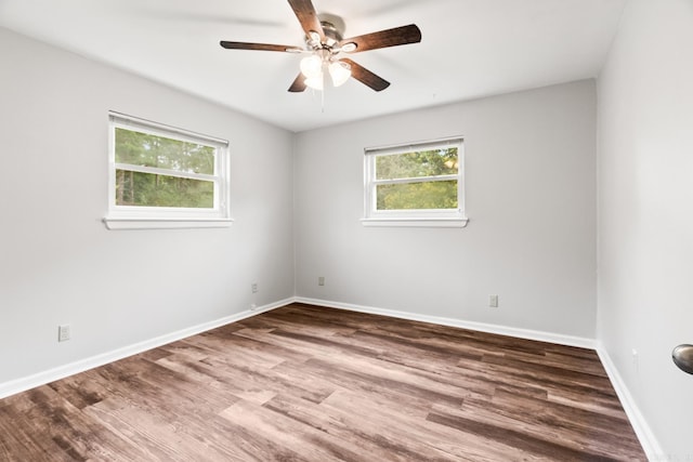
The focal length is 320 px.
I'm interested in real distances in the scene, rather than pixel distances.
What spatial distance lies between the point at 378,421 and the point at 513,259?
2151 millimetres

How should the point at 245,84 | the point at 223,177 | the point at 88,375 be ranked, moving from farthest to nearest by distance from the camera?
the point at 223,177, the point at 245,84, the point at 88,375

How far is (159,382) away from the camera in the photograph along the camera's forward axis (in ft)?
7.38

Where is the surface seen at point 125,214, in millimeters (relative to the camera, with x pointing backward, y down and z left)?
(-2777, -139, 1896)

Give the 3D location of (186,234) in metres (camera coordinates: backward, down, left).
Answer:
(-3.22, 0.03, 1.59)

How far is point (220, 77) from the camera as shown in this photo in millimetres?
2826

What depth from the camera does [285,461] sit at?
149 centimetres

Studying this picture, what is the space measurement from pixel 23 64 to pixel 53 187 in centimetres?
82

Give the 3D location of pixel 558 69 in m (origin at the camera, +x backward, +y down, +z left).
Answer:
(-2.68, -1.33, -1.75)

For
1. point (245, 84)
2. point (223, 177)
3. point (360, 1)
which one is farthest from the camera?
point (223, 177)

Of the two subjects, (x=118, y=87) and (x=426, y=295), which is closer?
(x=118, y=87)

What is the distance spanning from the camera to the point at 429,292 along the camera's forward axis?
143 inches

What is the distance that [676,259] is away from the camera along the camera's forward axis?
1.31m

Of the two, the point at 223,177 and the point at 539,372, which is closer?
the point at 539,372

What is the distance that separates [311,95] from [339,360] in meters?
2.50

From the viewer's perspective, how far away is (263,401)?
2006mm

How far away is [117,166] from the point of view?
2.73 meters

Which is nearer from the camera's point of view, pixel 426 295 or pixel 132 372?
pixel 132 372

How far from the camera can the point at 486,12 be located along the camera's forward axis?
1974mm

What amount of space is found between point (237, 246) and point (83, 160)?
5.39 feet

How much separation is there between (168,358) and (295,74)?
8.54 feet

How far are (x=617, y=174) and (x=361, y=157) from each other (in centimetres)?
255

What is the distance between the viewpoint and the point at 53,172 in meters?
2.32
